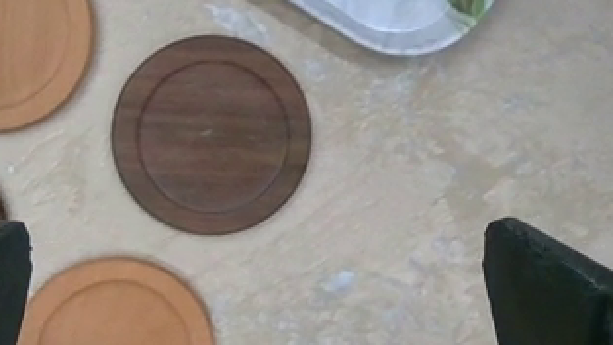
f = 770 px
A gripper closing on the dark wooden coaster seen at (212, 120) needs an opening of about 0.089 metres.
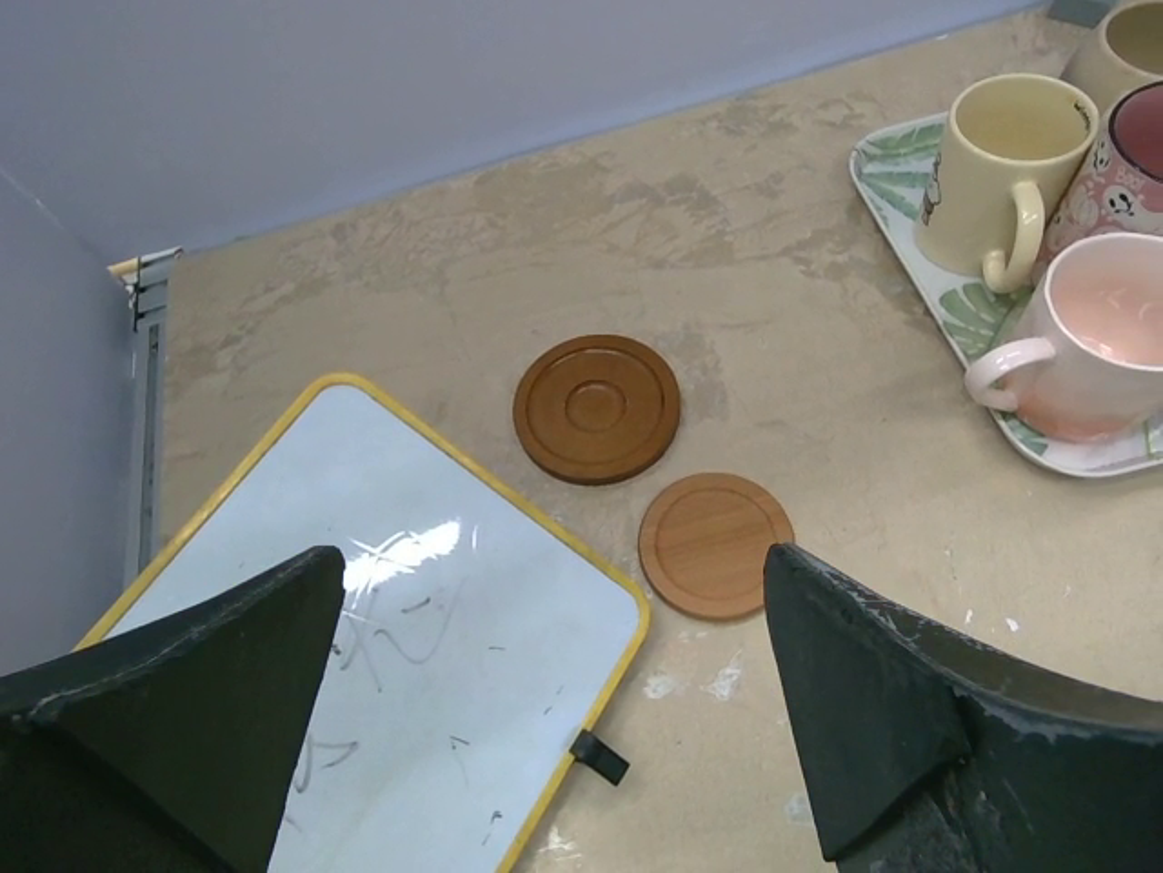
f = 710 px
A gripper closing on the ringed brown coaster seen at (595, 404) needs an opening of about 0.108 metres.
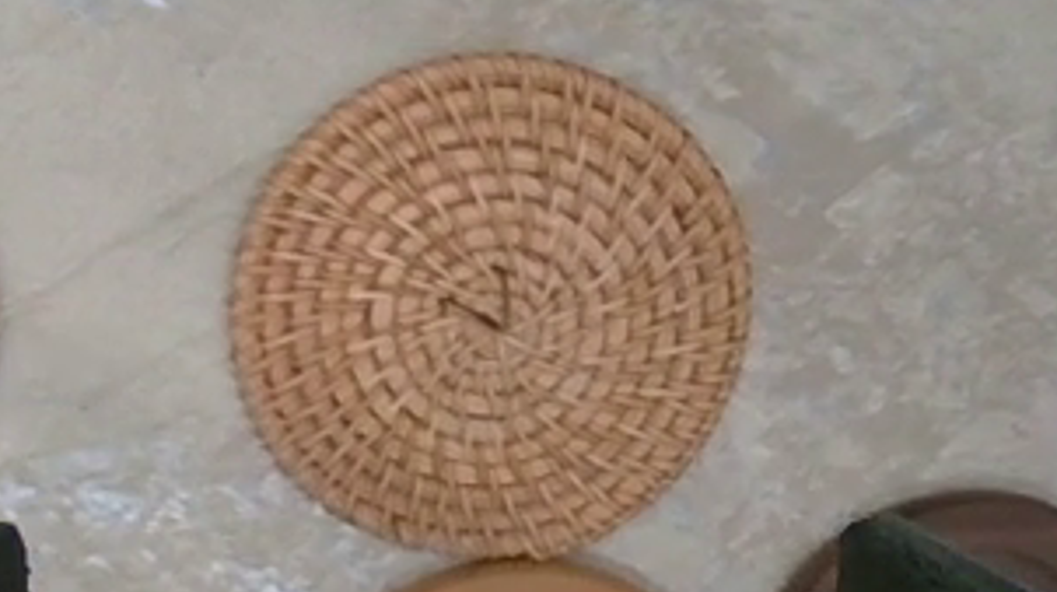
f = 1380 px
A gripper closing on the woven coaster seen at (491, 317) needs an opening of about 0.097 metres.
